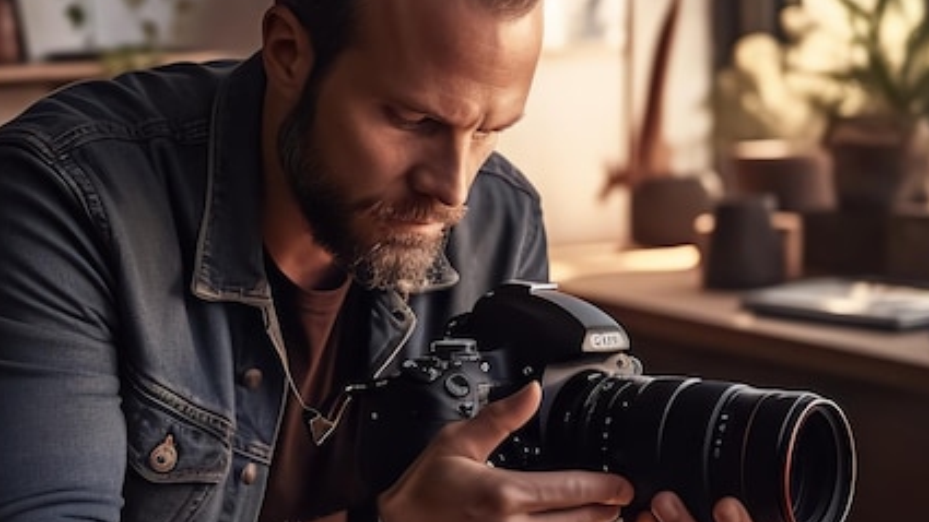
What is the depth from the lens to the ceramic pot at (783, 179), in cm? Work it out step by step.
Edge pixels: (731, 168), (834, 181)
Actual size parallel to the image plane ~ 14.1 cm
Size in pixels = sqrt((834 - 731)**2 + (181 - 168)**2) = 104 px
Focal length ~ 2280 px
Depth = focal length * actual size / size in pixels = 2280 * 14.1 / 104 = 309.1 cm
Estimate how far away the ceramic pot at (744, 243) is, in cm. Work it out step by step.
Edge pixels: (744, 197), (744, 290)
Actual size parallel to the image plane ~ 12.1 cm
Size in pixels = 290 - 197 = 93 px
Depth = focal length * actual size / size in pixels = 2280 * 12.1 / 93 = 296.6 cm
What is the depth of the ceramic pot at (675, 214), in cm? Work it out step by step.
Edge pixels: (629, 209), (710, 209)
Actual size parallel to the image plane ~ 11.8 cm
Size in pixels = 710 - 629 = 81 px
Depth = focal length * actual size / size in pixels = 2280 * 11.8 / 81 = 332.1 cm
